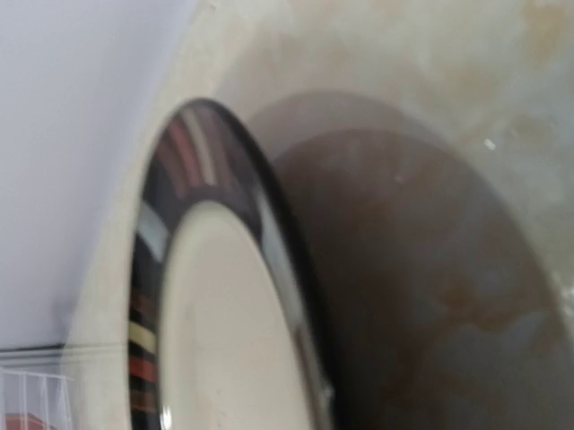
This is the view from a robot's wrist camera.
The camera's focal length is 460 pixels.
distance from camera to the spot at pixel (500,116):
9 cm
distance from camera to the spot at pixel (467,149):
10 cm
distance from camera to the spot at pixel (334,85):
14 cm
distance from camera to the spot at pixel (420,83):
11 cm
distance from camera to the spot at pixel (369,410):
12 cm
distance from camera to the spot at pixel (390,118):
12 cm
